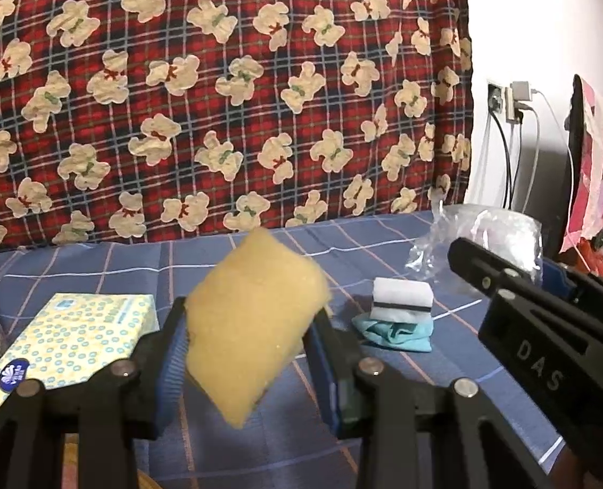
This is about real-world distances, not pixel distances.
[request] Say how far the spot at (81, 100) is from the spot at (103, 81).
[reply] approximately 3.9 centimeters
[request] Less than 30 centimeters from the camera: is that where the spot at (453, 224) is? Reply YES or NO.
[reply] YES
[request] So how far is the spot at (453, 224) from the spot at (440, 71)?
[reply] approximately 54.1 centimeters
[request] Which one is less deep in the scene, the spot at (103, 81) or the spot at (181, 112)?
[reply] the spot at (103, 81)
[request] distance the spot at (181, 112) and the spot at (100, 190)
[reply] approximately 16.2 centimeters
